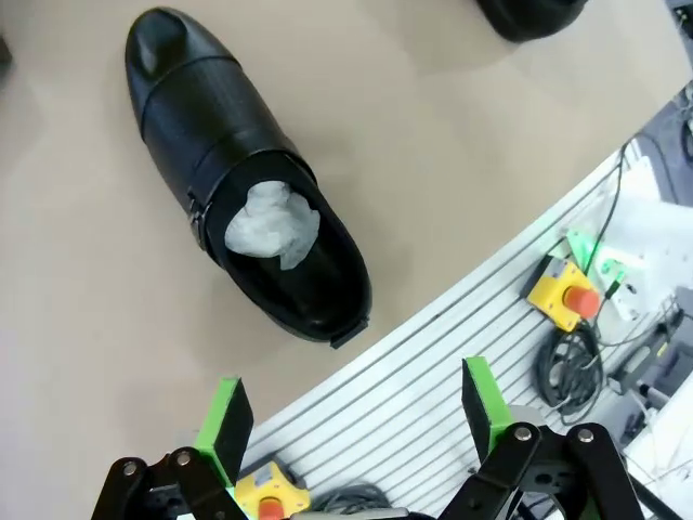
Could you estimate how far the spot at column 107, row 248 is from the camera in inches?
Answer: 10.8 in
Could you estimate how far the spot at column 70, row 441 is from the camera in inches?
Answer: 11.7 in
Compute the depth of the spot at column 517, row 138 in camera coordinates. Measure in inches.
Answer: 12.9 in
